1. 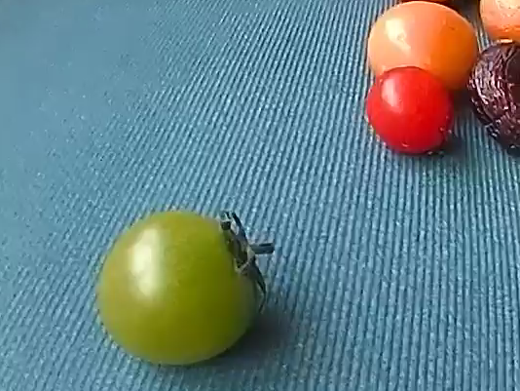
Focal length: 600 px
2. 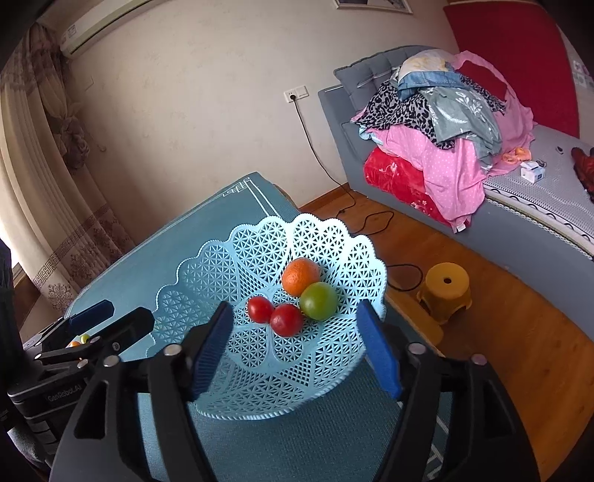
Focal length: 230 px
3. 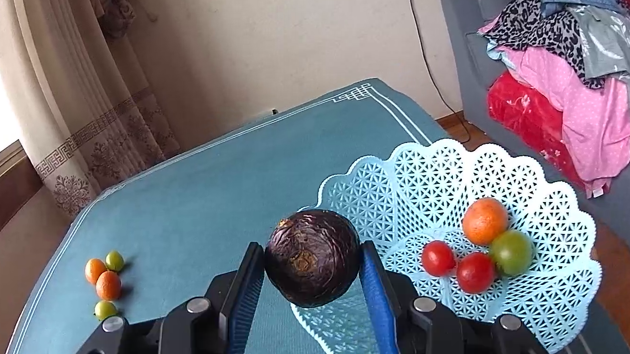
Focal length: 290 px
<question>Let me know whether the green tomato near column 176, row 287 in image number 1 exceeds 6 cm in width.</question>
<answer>no</answer>
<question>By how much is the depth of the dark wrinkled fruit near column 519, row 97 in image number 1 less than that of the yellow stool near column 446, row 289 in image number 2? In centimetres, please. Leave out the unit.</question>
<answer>55.0</answer>
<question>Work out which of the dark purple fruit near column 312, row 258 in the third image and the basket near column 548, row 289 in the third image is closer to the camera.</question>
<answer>dark purple fruit</answer>
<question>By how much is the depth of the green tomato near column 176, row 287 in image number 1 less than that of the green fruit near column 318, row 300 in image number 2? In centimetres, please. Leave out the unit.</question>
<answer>7.0</answer>
